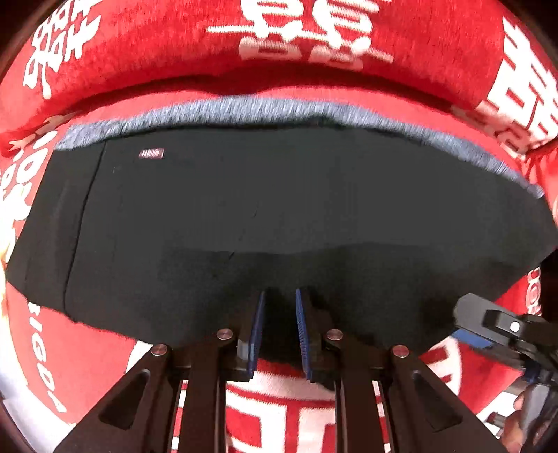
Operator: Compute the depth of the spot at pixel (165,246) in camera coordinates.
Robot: 13.2 centimeters
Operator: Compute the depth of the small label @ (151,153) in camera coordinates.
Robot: 14.1 centimeters
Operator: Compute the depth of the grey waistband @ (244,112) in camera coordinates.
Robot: 14.8 centimeters
